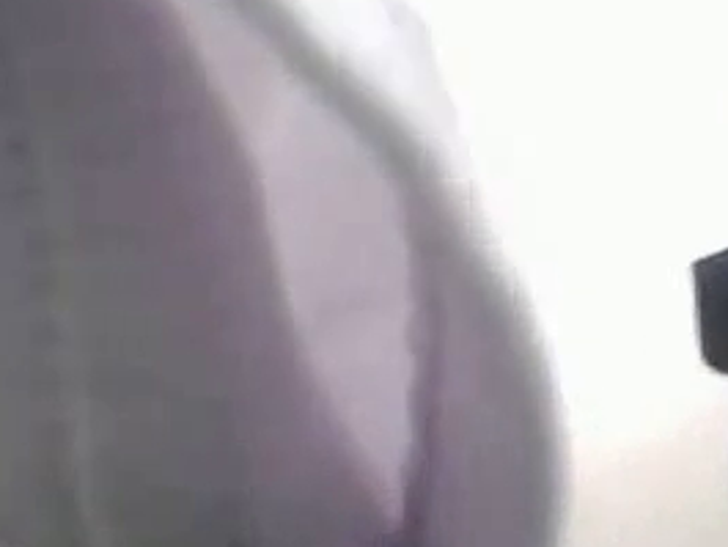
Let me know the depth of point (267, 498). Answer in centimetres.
9.3 cm.
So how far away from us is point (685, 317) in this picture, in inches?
18.7 in.
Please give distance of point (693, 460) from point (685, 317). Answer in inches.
2.0 in.
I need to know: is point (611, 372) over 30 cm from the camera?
Yes.
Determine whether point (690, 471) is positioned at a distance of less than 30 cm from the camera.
No.
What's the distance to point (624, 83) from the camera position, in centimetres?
48.3 cm.
